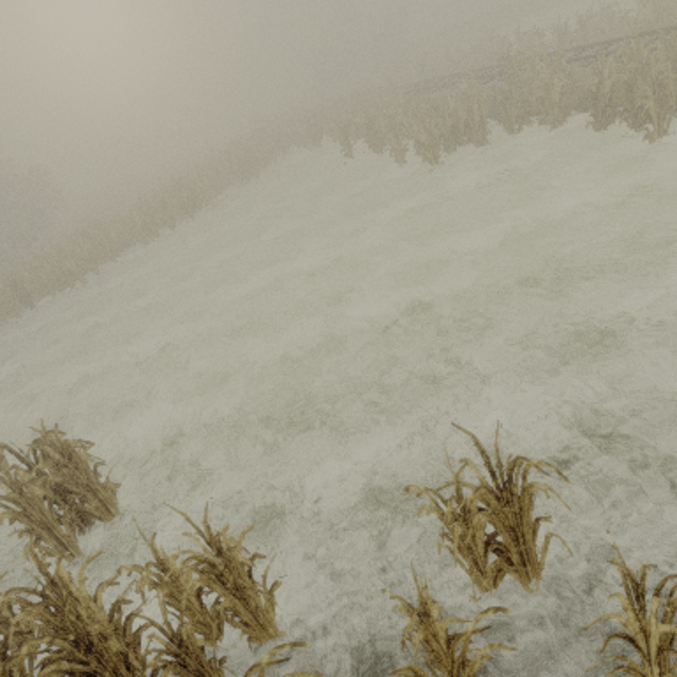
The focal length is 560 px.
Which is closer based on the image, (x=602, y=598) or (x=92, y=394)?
(x=602, y=598)

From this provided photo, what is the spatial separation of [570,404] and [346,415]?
3400mm

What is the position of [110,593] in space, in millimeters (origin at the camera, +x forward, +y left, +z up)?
(7122, 3032, -3384)

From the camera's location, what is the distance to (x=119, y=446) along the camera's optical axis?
11.1 m

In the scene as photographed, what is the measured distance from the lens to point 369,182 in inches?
910

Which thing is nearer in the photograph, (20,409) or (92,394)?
(92,394)

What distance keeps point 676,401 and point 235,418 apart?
7.01 metres

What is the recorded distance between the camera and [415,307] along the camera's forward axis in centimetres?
1152

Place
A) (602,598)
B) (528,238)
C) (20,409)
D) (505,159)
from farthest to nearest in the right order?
1. (505,159)
2. (20,409)
3. (528,238)
4. (602,598)

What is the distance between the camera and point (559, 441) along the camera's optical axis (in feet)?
21.2

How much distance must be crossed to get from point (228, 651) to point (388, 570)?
6.16 feet

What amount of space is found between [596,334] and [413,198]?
11.4m

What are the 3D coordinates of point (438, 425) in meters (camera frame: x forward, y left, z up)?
(7.68, -1.38, -1.23)

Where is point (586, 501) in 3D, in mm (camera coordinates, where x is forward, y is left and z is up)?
(5498, -2530, -1669)

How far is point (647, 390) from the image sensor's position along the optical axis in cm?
667

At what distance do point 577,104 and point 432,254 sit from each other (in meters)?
8.82

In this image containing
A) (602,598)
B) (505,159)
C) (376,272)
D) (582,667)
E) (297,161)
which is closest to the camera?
(582,667)

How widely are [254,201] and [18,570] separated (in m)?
23.1

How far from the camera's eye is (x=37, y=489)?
23.9 feet

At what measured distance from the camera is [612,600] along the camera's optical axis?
14.5 feet

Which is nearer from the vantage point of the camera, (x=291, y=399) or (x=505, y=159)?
(x=291, y=399)

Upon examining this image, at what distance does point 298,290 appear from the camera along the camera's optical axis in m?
15.3

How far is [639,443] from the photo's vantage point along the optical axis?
5.95m
